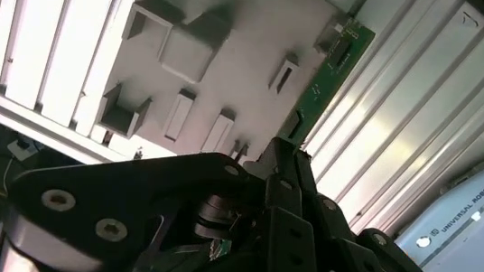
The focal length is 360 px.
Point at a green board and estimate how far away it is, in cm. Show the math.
Position in the image: (349, 47)
Endpoints: (289, 140), (362, 26)
Size in the image = √((362 - 289)² + (140 - 26)²) = 135 px
Real size ≈ 6.3 cm
Distance = focal length × real size / size in the image = 360 × 6.3 / 135 = 16.8 cm
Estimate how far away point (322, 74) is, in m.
0.167
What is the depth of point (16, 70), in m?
0.375
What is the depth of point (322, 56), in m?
0.356
